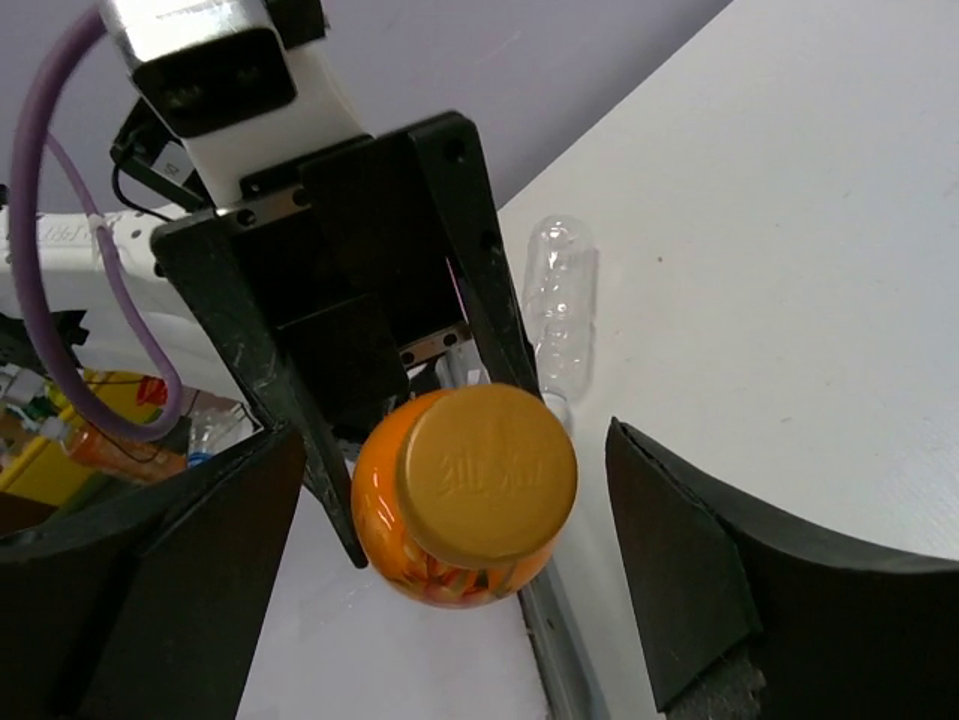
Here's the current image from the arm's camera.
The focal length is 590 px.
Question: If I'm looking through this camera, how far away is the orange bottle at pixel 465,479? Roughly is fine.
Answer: Around 5 in.

